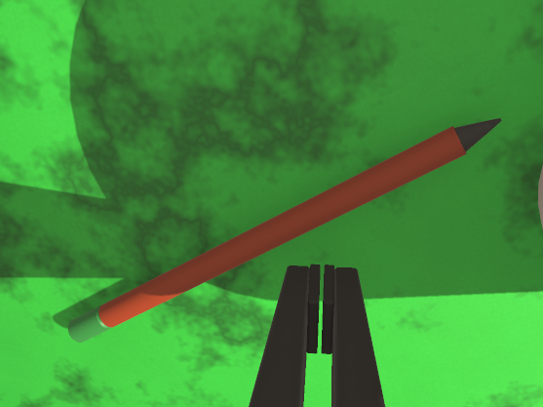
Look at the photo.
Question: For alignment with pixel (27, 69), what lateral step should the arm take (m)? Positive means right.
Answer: -0.071

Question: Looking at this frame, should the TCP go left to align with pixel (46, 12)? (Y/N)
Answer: Y.

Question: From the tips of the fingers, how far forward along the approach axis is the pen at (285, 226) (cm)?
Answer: 0.8

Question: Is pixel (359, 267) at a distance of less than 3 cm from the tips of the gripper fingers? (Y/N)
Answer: Y.

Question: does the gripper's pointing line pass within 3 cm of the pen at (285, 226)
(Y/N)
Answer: Y.

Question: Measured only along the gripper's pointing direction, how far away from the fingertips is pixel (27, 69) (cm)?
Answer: 1.8

